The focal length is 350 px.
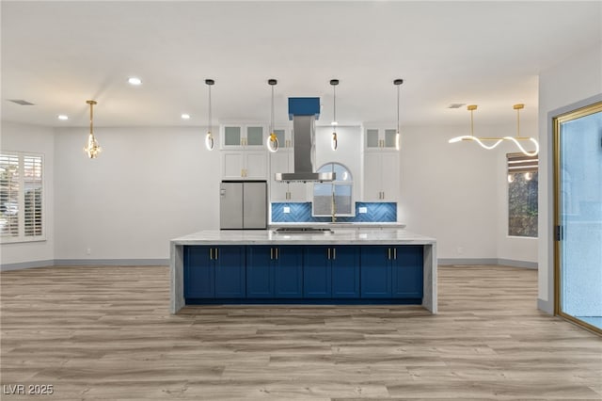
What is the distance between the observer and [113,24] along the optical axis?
318 centimetres

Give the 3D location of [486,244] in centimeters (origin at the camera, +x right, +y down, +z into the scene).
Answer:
(402, 95, 753)

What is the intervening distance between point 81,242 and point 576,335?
8.58 meters

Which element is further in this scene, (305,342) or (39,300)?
(39,300)

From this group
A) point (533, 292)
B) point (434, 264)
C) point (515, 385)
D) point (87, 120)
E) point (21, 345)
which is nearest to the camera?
point (515, 385)

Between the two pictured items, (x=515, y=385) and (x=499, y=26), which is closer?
(x=515, y=385)

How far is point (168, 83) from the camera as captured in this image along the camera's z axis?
15.6 ft

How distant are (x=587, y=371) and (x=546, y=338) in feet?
2.28

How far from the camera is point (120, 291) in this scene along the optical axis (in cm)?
525

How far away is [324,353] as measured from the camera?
119 inches

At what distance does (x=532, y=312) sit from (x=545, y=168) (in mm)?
1750

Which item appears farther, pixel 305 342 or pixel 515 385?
pixel 305 342

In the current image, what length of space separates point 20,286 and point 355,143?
21.0 ft

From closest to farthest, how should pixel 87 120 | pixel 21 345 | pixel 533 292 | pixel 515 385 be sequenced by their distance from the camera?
pixel 515 385 < pixel 21 345 < pixel 533 292 < pixel 87 120

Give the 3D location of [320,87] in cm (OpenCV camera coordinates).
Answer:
(27, -159, 489)

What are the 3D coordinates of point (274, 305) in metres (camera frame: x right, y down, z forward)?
(-0.35, 1.36, 4.50)

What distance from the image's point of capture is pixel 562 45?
3615mm

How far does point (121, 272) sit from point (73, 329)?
3.33 meters

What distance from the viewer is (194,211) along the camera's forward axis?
758 cm

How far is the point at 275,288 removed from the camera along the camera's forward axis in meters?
4.49

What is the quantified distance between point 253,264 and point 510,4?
3.76 meters

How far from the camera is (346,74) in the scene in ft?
14.5

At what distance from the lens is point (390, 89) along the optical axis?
507cm
